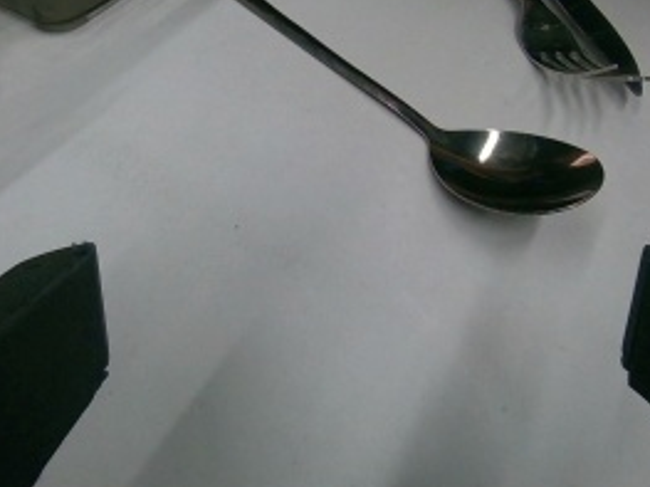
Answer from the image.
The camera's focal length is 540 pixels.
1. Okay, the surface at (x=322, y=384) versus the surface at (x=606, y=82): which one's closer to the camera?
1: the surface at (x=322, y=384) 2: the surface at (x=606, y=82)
1
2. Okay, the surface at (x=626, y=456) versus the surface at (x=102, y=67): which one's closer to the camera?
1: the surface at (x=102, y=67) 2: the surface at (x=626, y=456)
2
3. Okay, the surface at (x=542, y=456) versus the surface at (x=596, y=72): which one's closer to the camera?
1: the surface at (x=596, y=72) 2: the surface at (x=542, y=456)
2
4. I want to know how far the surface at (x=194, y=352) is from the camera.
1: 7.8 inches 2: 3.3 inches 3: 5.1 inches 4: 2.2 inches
3
